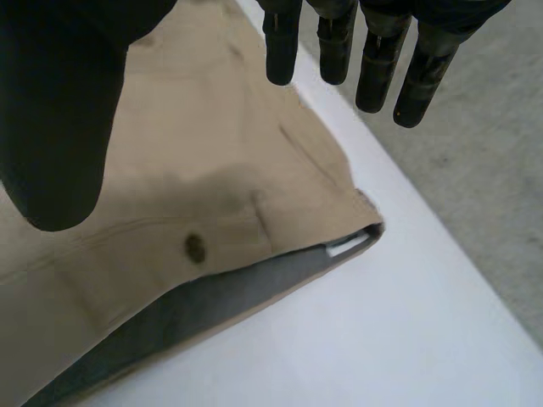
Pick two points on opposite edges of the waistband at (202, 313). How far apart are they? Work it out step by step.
Actual span ~ 3.6 cm
Endpoints: (187, 283), (213, 334)
Span in the image = sqrt((213 - 187)**2 + (334 - 283)**2) = 57 px
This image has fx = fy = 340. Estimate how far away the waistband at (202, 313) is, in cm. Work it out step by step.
Depth = focal length * actual span / span in the image = 340 * 3.6 / 57 = 21.5 cm
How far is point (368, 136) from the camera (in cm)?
68.7
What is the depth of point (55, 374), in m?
0.148
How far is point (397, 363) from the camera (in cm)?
30.5
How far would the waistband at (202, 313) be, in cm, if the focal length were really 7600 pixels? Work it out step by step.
Depth = focal length * actual span / span in the image = 7600 * 3.6 / 57 = 480.0 cm
